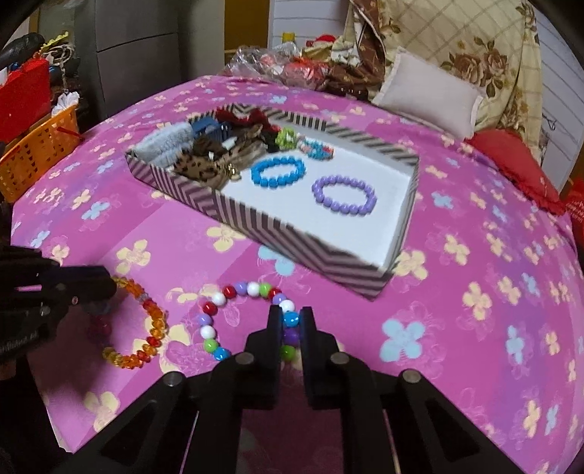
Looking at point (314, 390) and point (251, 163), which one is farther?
point (251, 163)

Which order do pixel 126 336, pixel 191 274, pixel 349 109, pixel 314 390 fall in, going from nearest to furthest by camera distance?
1. pixel 314 390
2. pixel 126 336
3. pixel 191 274
4. pixel 349 109

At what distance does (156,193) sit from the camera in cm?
23.4

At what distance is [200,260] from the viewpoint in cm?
17.7

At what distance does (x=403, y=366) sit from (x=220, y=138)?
34.8 centimetres

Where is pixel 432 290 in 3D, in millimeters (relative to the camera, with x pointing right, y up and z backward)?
(122, -44, -171)

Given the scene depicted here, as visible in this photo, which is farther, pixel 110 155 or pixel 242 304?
pixel 110 155

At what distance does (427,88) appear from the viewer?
2.115ft

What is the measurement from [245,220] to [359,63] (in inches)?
36.88

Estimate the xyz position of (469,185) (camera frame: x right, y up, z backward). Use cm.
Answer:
(32.2, 10.0, -32.7)

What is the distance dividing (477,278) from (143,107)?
87.1 cm

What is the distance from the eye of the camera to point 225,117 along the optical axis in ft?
1.000

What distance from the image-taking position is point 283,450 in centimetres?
8.9

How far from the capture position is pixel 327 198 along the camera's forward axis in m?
0.227

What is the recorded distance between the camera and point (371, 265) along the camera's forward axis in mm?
138

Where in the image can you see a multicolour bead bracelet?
(240, 316)

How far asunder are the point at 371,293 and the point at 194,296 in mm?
128

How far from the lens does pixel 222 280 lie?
166mm
